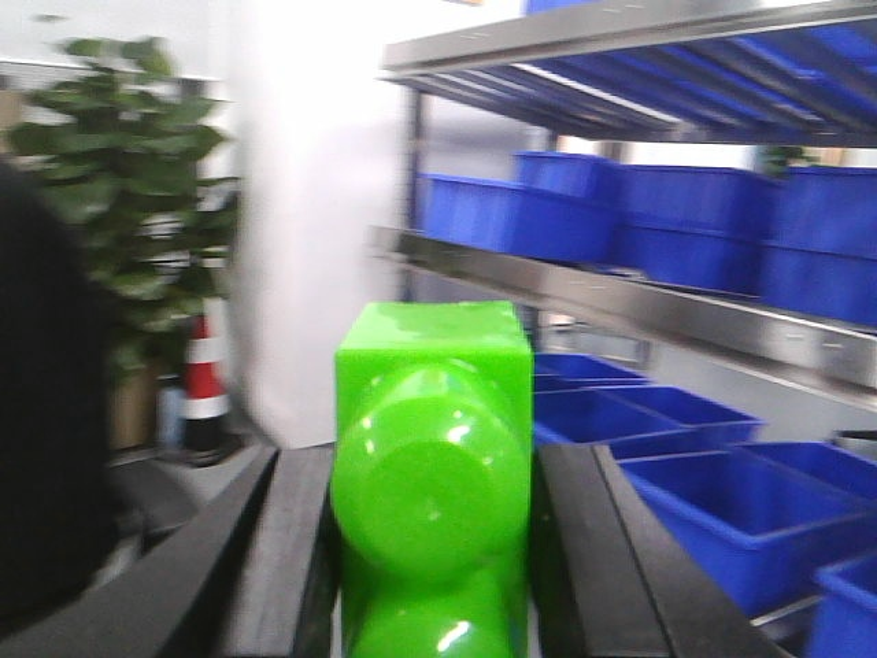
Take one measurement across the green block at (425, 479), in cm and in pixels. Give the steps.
True size ≈ 2.7 cm
Edges: (331, 478), (531, 481)
Size in pixels = √((531 − 331)² + (481 − 478)²) = 200 px
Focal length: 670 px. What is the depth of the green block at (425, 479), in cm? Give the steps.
Distance = focal length × true size ÷ size in pixels = 670 × 2.7 ÷ 200 = 9.0 cm
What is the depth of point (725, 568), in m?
1.26
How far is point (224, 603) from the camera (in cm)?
8.0
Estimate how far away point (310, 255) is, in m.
2.07
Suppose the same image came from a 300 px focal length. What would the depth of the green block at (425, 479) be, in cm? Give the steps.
Distance = focal length × true size ÷ size in pixels = 300 × 2.7 ÷ 200 = 4.0 cm
